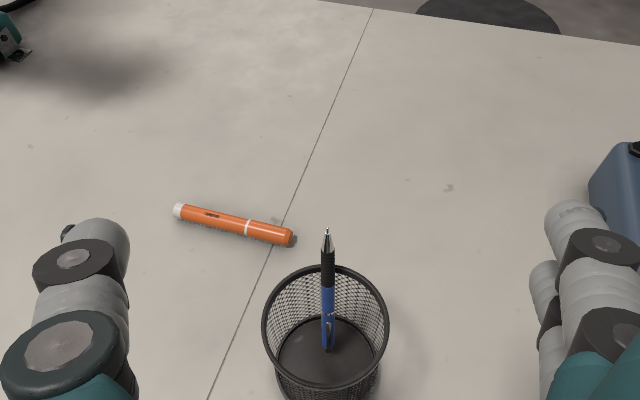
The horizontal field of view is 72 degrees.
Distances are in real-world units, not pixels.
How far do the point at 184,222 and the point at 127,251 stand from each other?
313 mm

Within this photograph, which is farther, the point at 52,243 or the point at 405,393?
the point at 52,243

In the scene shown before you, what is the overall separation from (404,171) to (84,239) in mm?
389

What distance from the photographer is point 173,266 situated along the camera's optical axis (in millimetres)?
414

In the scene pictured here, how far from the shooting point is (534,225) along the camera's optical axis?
0.434 m

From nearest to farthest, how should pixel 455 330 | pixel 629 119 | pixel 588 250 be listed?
pixel 588 250
pixel 455 330
pixel 629 119

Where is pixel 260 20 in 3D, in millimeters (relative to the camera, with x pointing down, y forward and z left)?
(-274, 666, 91)

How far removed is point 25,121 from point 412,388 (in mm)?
537

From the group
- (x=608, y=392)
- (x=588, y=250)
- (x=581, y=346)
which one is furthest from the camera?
(x=588, y=250)

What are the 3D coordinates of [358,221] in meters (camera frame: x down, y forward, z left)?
(0.022, 0.441, -0.039)

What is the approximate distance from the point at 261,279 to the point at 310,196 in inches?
4.16

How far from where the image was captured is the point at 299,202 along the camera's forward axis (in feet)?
1.499

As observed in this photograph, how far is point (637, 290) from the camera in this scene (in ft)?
0.317

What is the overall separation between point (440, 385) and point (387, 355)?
0.046 m

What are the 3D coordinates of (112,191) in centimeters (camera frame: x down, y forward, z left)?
(-0.9, 47.0, 22.3)

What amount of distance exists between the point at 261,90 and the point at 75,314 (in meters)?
0.496

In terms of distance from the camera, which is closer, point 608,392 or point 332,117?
point 608,392

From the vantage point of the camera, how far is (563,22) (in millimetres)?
2154

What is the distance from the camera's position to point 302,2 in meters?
0.696

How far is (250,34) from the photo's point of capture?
0.644m

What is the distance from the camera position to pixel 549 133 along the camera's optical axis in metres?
0.511

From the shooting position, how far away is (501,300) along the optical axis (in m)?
0.388
